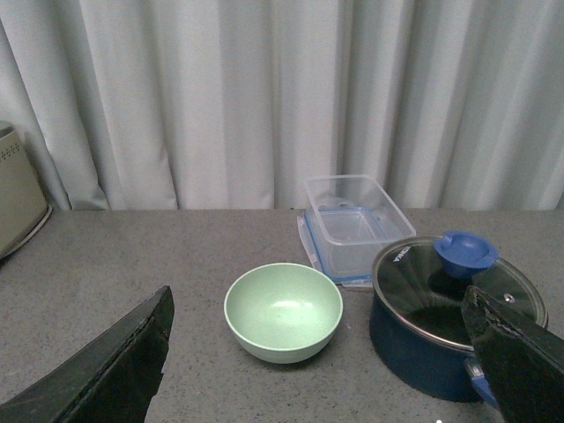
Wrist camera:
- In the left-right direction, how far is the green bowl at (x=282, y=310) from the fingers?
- Left 0.009 m.
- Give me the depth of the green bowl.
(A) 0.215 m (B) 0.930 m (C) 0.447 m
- (C)
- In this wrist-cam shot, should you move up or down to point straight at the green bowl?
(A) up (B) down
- (B)
